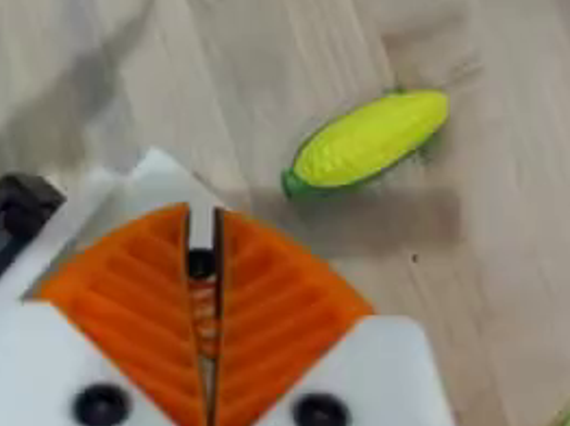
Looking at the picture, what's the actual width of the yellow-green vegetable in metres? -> 0.033
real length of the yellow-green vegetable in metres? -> 0.091
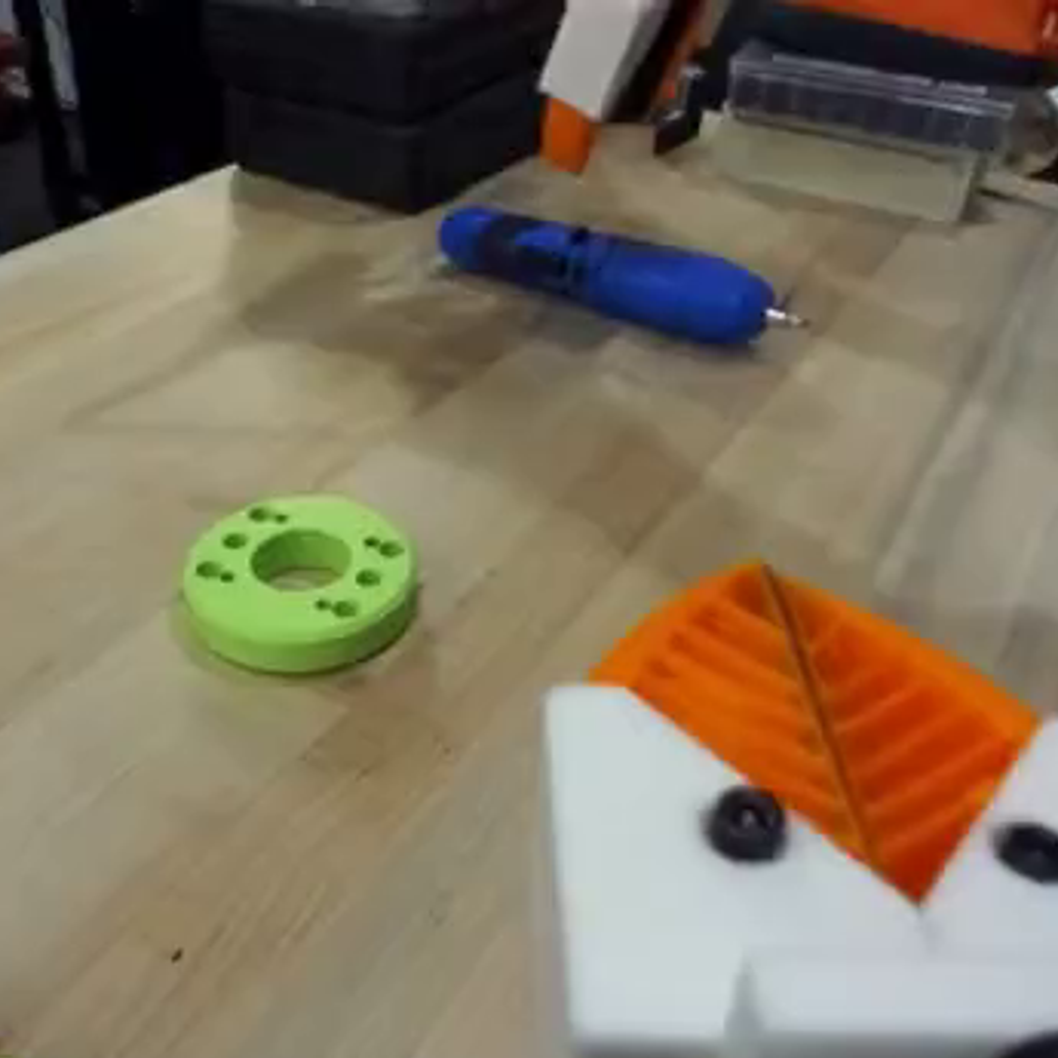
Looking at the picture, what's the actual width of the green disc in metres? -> 0.088
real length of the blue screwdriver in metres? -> 0.222
